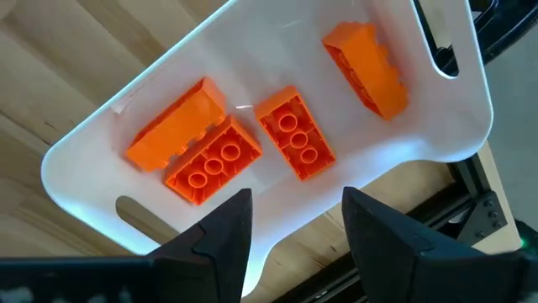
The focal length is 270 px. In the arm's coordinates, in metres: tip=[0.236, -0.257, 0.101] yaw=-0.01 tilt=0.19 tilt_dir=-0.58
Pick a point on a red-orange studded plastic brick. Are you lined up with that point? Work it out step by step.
Red-orange studded plastic brick: pixel (282, 114)
Spot straight below the gripper: (270, 123)
Offset right in the image: about 0.009 m
Offset up in the image: about 0.007 m
Image right, in the arm's axes = (cos(yaw), sin(yaw)) = (cos(-0.01), sin(-0.01)) = (1.000, -0.010)
Image up, in the arm's axes = (-sin(yaw), cos(yaw)) = (0.010, 1.000)
Move = offset right * image right + offset up * image up = 0.009 * (1.000, -0.010) + 0.007 * (0.010, 1.000) = (0.009, 0.007) m
New position = tip + move = (0.236, -0.257) + (0.009, 0.007) = (0.245, -0.250) m
Length of the move = sqrt(0.009^2 + 0.007^2) = 0.011 m
Lined up (within 0.02 m)? 0.011 < 0.02, so yes
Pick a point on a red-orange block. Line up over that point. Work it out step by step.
Red-orange block: pixel (356, 51)
Spot straight below the gripper: (270, 123)
Offset right in the image: about 0.051 m
Offset up in the image: about 0.047 m
Image right, in the arm's axes = (cos(yaw), sin(yaw)) = (cos(-0.01), sin(-0.01)) = (1.000, -0.010)
Image up, in the arm's axes = (-sin(yaw), cos(yaw)) = (0.010, 1.000)
Move = offset right * image right + offset up * image up = 0.051 * (1.000, -0.010) + 0.047 * (0.010, 1.000) = (0.051, 0.046) m
New position = tip + move = (0.236, -0.257) + (0.051, 0.046) = (0.287, -0.211) m
Length of the move = sqrt(0.051^2 + 0.046^2) = 0.069 m
Lined up before the move (within 0.02 m)? 0.069 >= 0.02, so no
